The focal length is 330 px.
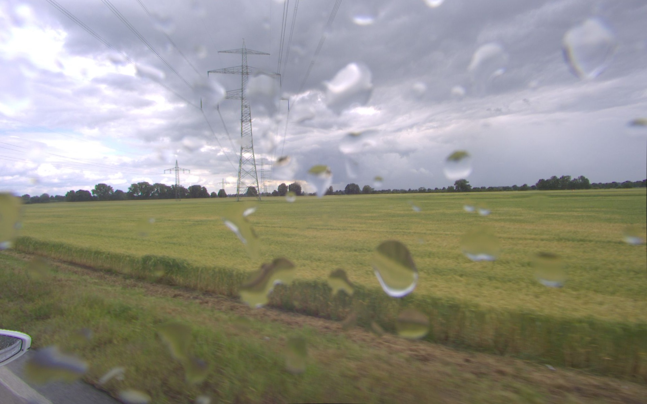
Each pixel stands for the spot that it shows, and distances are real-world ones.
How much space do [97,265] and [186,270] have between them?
5.25 metres

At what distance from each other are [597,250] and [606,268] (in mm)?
3921

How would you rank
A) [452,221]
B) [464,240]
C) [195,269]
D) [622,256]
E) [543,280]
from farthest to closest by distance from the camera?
1. [452,221]
2. [464,240]
3. [622,256]
4. [195,269]
5. [543,280]

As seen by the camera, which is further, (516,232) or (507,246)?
(516,232)

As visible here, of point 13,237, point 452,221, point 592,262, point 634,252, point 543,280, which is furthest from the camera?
point 452,221

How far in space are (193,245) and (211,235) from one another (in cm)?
388

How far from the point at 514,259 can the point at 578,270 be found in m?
1.84

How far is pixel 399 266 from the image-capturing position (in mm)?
9172

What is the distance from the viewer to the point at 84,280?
25.3 feet

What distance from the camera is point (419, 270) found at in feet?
28.1

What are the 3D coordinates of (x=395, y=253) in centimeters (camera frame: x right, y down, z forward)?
(248, 150, 1154)

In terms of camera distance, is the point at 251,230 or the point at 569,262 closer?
the point at 569,262

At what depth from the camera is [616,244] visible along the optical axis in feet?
42.9

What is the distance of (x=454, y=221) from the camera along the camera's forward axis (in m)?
27.0

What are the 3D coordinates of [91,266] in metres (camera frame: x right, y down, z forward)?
(-8.24, 1.98, 11.72)

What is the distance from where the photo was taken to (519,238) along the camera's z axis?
15.6 m

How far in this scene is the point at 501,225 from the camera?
22.9 metres

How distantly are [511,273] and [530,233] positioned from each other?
10.9 m

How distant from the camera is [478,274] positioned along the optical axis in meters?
8.20

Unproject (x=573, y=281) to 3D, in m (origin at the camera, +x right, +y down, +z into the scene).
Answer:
(5.58, 1.57, 7.39)

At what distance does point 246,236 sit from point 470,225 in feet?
49.7

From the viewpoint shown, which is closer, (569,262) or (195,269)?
(195,269)

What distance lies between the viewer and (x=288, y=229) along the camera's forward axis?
2157 cm
